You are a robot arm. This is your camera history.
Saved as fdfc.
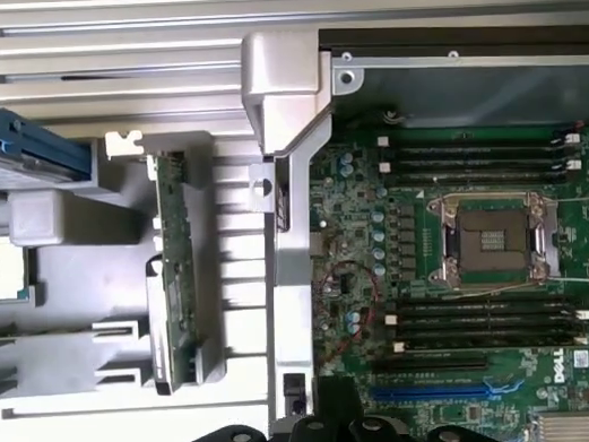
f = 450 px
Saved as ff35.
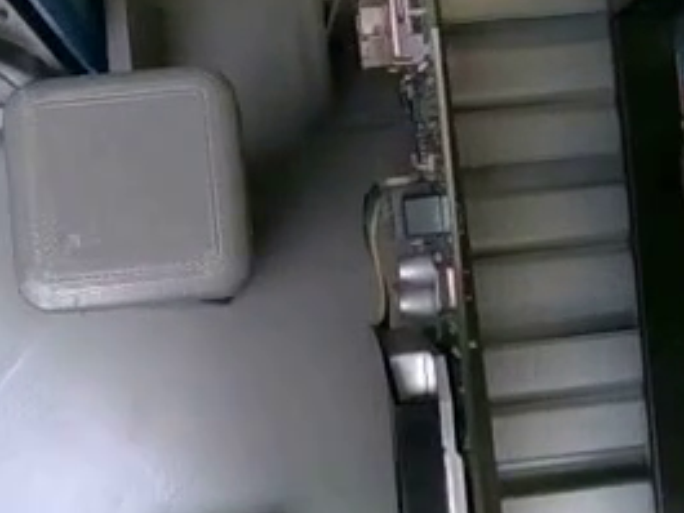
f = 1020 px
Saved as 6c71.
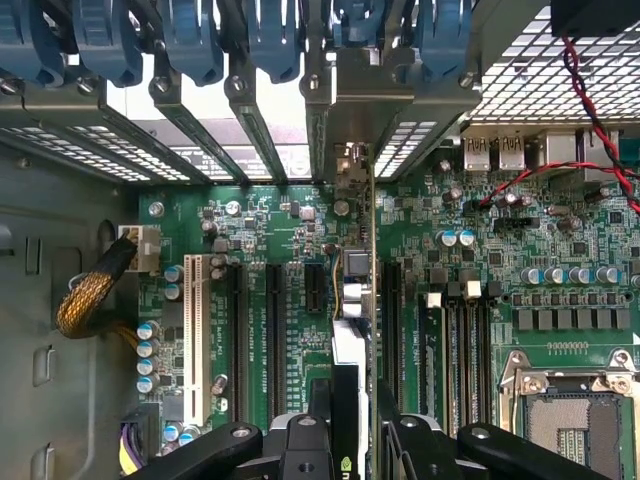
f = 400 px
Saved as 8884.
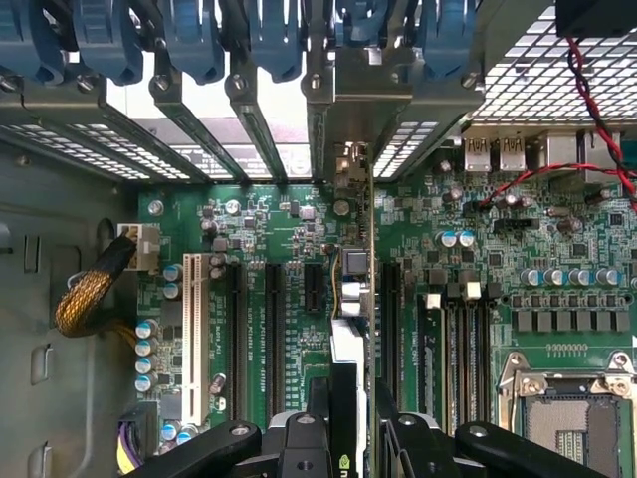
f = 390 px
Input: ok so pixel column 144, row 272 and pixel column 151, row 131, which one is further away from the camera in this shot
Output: Pixel column 144, row 272
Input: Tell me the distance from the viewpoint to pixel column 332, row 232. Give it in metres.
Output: 0.212 meters
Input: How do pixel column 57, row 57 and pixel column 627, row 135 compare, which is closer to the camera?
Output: Pixel column 57, row 57
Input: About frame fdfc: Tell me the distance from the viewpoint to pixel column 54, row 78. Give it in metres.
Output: 0.382 meters
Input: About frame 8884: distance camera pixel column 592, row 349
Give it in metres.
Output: 0.208 meters
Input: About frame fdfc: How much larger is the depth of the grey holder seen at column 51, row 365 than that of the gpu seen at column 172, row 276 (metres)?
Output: 0.065 meters
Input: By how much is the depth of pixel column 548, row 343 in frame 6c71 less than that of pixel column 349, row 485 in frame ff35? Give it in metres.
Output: 0.053 meters
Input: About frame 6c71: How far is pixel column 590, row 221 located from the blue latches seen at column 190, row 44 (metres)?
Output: 0.218 meters
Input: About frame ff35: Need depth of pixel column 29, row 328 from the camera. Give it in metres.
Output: 0.259 meters
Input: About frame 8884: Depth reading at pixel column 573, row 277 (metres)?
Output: 0.207 meters
